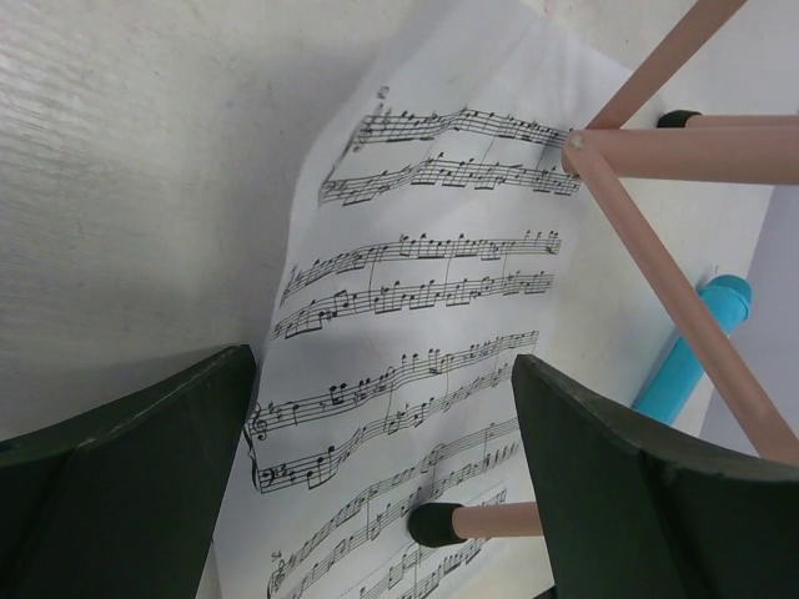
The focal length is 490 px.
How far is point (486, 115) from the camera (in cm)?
20.6
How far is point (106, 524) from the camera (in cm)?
7.8
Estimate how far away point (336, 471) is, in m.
0.192
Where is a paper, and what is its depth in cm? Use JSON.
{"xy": [433, 230], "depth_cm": 20.1}
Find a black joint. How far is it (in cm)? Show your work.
Position in the image: (431, 529)
Endpoints: (436, 503), (436, 547)
Span in pixels = 547 - 503 = 44 px
Physical span ~ 2.0 cm
Depth = focal length * physical span / span in pixels = 490 * 2.0 / 44 = 22.3 cm
